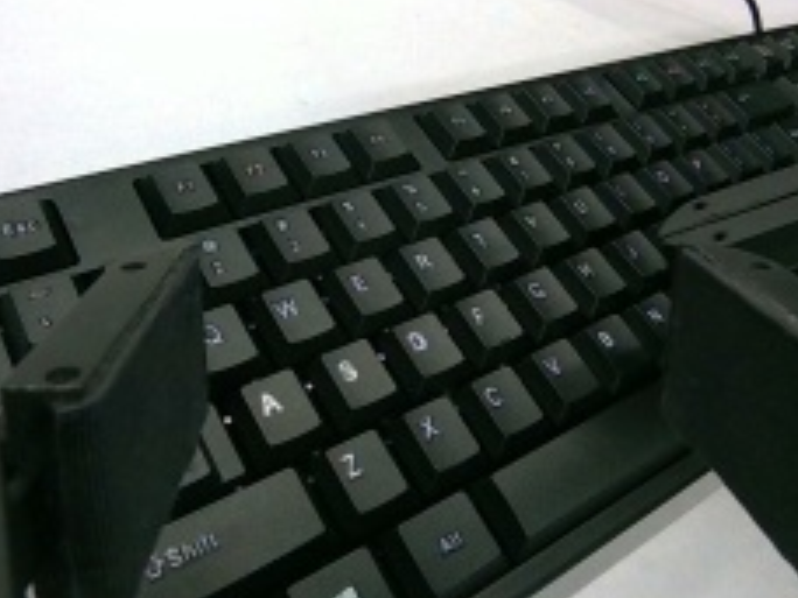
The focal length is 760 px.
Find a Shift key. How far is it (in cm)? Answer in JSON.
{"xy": [232, 543], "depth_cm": 13.5}
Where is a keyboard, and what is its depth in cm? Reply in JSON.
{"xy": [435, 449], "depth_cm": 15.7}
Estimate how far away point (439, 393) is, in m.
0.171
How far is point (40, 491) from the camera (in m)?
0.068
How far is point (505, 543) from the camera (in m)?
0.154
